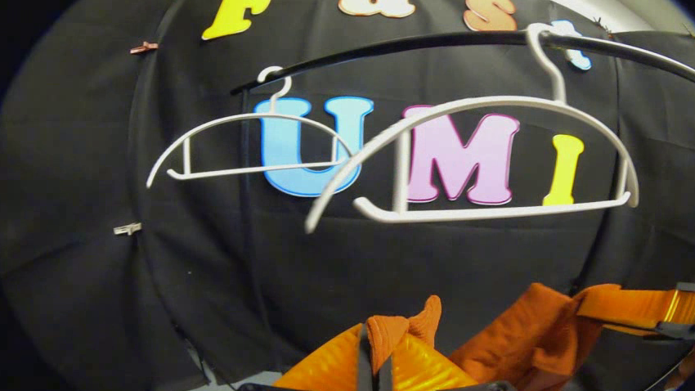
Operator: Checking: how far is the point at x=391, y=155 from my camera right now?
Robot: 65 centimeters
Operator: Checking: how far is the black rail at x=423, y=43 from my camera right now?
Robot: 20 centimeters
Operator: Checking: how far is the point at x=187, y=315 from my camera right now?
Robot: 83 centimeters
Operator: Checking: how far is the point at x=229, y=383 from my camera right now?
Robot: 93 centimeters
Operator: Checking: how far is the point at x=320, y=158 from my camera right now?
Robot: 67 centimeters
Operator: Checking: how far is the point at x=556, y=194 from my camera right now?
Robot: 64 centimeters
